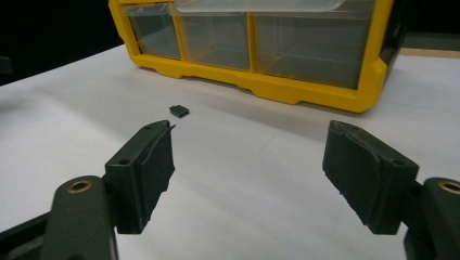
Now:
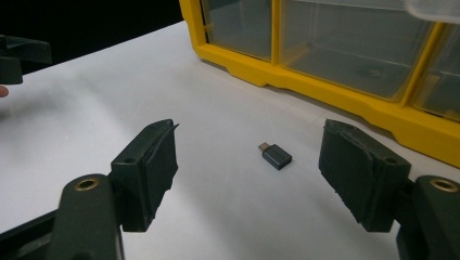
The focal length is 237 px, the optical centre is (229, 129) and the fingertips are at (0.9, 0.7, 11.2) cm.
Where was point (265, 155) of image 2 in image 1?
[172, 111]
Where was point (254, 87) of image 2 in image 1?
[175, 79]
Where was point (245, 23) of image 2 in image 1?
[170, 38]
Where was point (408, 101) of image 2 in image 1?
[254, 69]
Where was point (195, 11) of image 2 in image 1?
[128, 31]
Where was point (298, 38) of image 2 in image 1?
[202, 44]
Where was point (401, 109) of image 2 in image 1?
[252, 74]
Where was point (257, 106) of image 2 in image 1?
[174, 89]
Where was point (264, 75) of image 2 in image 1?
[179, 69]
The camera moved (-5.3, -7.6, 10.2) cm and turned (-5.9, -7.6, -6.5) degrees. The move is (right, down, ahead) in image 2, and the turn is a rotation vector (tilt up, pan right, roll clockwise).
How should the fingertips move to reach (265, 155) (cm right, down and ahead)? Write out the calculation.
Same point in image 1: (172, 111)
Lens distortion: small
Without the rotation = (172, 111) rotated by (5.9, 7.6, 6.5) degrees = (208, 82)
Parallax in y = 82 - 155 = -73 px
Pixels from centre = 82 - 129 = -47 px
Depth = (focal length * move down - pixels from centre * move ahead) / parallax = (237 * (-7.6) - (-47) * 10.2) / (-73) = (-1801.2 - (-479.4)) / (-73) = -1321.8 / (-73) = 18.1 cm
Right of the camera = (x - centre x) * depth / focal length = (265 - 229) * 18.1 / 237 = 2.7 cm
Down from the camera = (y - centre y) * depth / focal length = (155 - 129) * 18.1 / 237 = 2.0 cm
Offset = (right, down, depth) - fingertips = (2.7, 2.0, 18.1) - (0.9, 0.7, 11.2) = (1.8, 1.3, 6.9) cm
Would the fingertips close on that exact spot? no
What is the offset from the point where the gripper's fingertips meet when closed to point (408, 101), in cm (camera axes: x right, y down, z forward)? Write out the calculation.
Same point in image 1: (254, 69)
Lens distortion: small
Without the rotation = (254, 69) rotated by (5.9, 7.6, 6.5) degrees = (296, 46)
Parallax in x = 296 - 408 = -112 px
Pixels from centre = 296 - 229 = 67 px
Depth = (focal length * move right - pixels from centre * move ahead) / parallax = (237 * (-5.3) - 67 * 10.2) / (-112) = (-1256.1 - 683.4) / (-112) = -1939.5 / (-112) = 17.3 cm
Right of the camera = (x - centre x) * depth / focal length = (408 - 229) * 17.3 / 237 = 13.1 cm
Down from the camera = (y - centre y) * depth / focal length = (101 - 129) * 17.3 / 237 = -2.0 cm
Offset = (right, down, depth) - fingertips = (13.1, -2.0, 17.3) - (0.9, 0.7, 11.2) = (12.2, -2.7, 6.1) cm
Would the fingertips close on that exact spot? no
